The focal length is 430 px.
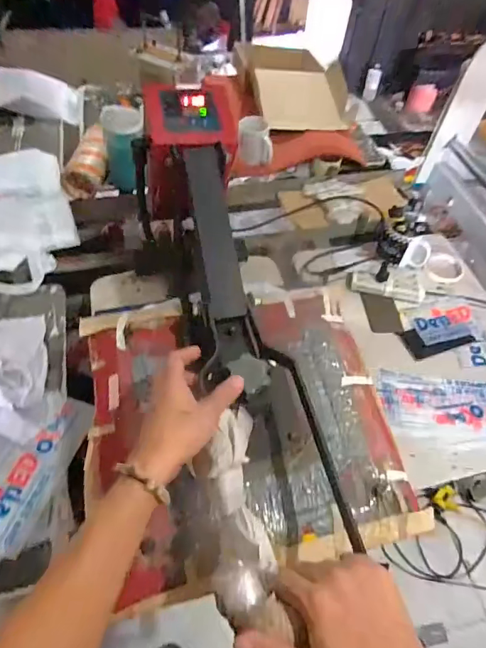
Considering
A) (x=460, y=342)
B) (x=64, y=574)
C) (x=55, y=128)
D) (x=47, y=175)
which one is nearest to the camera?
(x=64, y=574)

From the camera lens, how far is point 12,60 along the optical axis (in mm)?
1582

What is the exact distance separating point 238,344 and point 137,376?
146 millimetres

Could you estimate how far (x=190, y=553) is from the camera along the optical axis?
476 mm

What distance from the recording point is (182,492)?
19.75 inches

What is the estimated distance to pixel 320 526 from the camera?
0.505 metres

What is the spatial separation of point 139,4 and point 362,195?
157.6 centimetres

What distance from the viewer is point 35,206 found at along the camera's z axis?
92.5 cm

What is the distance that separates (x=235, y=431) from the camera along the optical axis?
45.6 centimetres

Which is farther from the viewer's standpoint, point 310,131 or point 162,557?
point 310,131

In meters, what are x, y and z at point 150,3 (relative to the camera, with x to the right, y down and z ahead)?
(-0.411, -1.431, 1.919)

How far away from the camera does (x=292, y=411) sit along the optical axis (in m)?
0.566

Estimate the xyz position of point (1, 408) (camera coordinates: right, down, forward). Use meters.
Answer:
(-0.382, 0.133, 0.679)

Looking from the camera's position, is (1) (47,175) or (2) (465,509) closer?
(1) (47,175)

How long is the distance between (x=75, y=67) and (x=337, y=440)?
1.845 meters

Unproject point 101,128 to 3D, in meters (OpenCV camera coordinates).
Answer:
(-0.326, -0.450, 0.991)

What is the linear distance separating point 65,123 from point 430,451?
4.044ft

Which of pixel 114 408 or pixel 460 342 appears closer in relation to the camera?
pixel 114 408

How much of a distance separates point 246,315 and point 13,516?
0.449 meters

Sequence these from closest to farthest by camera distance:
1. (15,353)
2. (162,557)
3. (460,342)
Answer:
(162,557), (15,353), (460,342)

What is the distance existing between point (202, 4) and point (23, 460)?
2.240m

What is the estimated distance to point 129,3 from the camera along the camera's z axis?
1.889m

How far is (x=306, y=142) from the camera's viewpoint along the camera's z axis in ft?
3.975
